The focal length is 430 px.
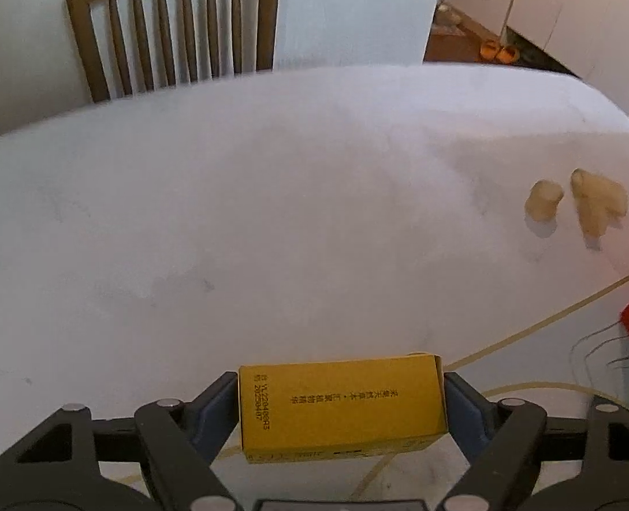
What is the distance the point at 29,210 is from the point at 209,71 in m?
0.818

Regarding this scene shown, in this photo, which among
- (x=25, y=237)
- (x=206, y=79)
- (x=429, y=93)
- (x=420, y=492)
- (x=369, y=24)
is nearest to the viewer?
(x=420, y=492)

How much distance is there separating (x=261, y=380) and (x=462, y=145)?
27.3cm

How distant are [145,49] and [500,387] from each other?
948 millimetres

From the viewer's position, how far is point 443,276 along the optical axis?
0.812 feet

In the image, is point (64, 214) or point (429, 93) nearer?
point (64, 214)

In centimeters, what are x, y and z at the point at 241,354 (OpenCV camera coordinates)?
(-3.6, 4.9, 20.9)

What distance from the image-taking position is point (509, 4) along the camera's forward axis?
6.727 feet

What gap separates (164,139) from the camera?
307 mm

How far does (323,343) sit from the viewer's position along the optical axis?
216 millimetres

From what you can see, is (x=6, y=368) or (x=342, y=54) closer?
(x=6, y=368)

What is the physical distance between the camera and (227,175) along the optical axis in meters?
0.286

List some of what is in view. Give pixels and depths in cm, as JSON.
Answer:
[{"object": "table", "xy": [229, 215], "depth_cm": 26.4}, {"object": "wooden slat-back chair", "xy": [178, 19], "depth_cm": 84.1}, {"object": "yellow carton", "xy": [341, 407], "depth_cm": 12.8}]

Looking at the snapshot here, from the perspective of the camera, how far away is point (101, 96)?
83.5 centimetres

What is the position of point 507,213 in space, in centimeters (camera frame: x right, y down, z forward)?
(13.7, -3.1, 28.6)

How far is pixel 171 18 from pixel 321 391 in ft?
3.175

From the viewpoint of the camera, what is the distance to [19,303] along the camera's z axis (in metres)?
0.214

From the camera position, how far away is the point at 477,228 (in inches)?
10.80
